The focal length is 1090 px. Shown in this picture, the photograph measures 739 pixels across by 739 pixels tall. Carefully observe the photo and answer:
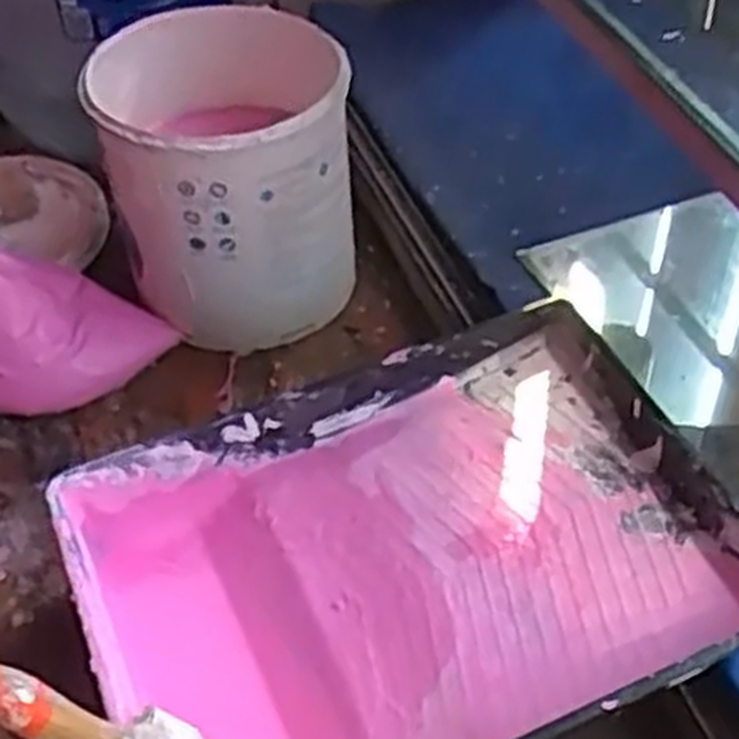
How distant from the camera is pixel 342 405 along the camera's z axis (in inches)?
27.63

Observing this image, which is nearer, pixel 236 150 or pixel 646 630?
pixel 646 630

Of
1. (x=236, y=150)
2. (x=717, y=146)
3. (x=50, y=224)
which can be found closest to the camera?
(x=717, y=146)

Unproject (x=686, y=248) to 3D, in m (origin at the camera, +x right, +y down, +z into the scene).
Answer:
(0.376, -0.144, 1.277)

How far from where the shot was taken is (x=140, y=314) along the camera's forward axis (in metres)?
0.85

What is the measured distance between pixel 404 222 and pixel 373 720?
443 mm

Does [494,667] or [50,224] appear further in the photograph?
[50,224]

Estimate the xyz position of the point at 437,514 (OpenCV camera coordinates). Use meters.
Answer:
(0.042, 0.089, 0.661)

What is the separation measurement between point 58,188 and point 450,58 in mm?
398

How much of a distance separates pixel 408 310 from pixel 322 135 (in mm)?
175

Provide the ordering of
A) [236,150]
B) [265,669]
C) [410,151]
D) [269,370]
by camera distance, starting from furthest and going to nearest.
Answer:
[410,151] > [269,370] > [236,150] > [265,669]

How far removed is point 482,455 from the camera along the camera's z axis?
683 millimetres

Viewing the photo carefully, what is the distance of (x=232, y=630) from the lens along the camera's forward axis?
647mm

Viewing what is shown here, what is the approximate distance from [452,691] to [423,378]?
0.22 m

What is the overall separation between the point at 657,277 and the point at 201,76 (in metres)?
0.70

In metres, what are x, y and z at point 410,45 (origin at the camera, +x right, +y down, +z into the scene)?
(0.042, -0.321, 1.109)

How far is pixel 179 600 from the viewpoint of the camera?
67.3 centimetres

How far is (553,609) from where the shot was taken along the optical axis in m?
0.59

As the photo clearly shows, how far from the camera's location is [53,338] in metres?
0.80

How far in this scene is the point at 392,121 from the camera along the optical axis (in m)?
1.08

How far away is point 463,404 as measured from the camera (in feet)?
2.33

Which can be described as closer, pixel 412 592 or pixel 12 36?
pixel 412 592

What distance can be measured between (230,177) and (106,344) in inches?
7.16
